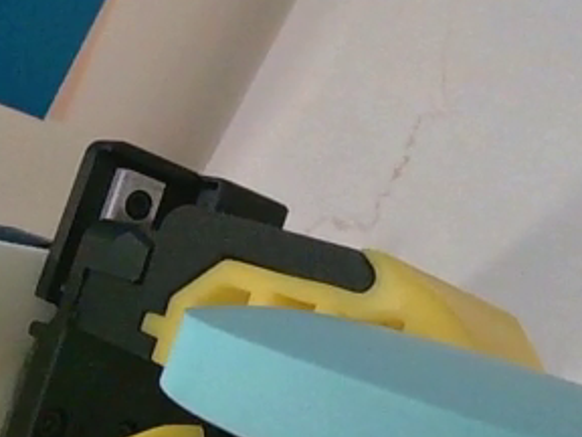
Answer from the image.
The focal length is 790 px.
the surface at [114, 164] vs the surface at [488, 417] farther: surface at [114, 164]
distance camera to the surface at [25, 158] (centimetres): 67.5
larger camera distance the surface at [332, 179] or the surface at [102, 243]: surface at [332, 179]
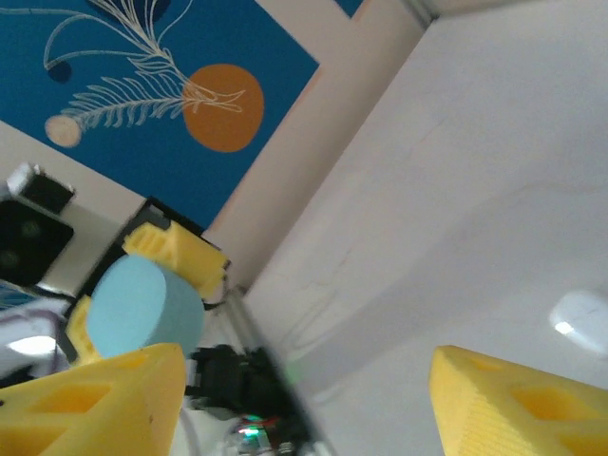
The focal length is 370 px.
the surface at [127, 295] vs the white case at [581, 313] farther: white case at [581, 313]
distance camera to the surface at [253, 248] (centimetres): 83.6
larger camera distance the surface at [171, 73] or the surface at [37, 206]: surface at [171, 73]
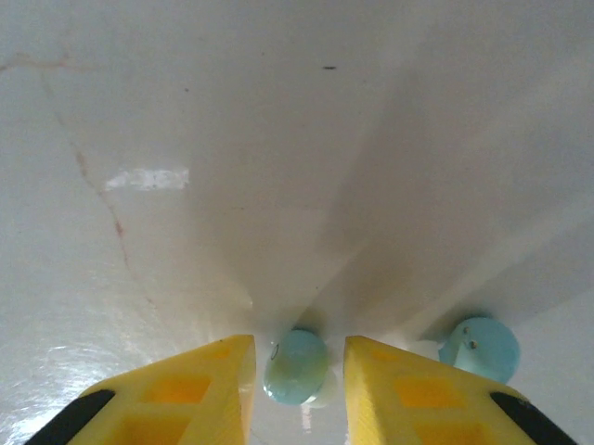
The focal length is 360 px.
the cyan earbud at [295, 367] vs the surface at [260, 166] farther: cyan earbud at [295, 367]
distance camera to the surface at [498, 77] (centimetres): 5.8
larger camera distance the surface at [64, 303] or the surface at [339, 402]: surface at [339, 402]
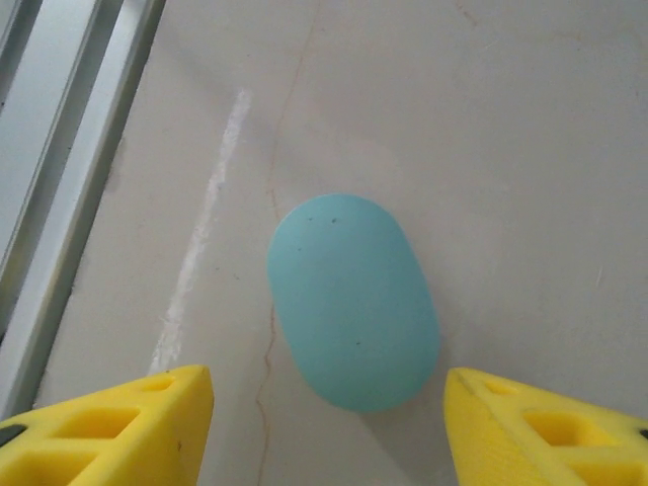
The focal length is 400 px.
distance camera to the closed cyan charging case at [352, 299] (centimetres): 11.4
